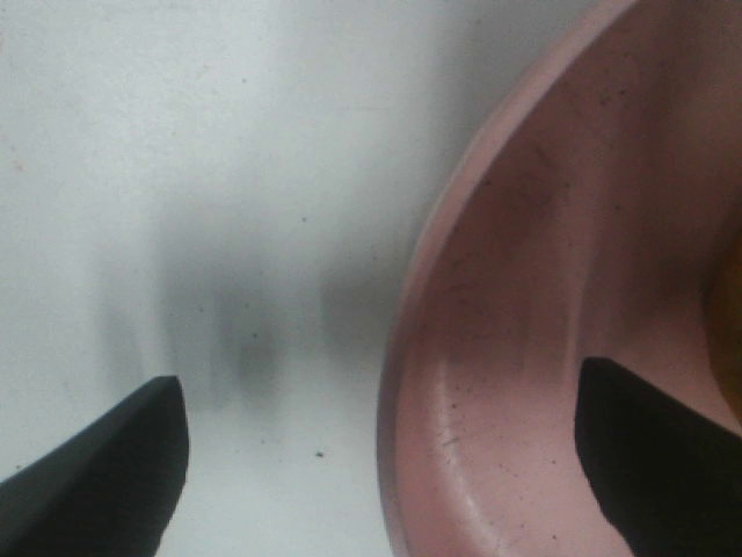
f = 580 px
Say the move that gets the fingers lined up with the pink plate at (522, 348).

34 millimeters right / 6 millimeters up

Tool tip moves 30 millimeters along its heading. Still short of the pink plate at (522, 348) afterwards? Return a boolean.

false

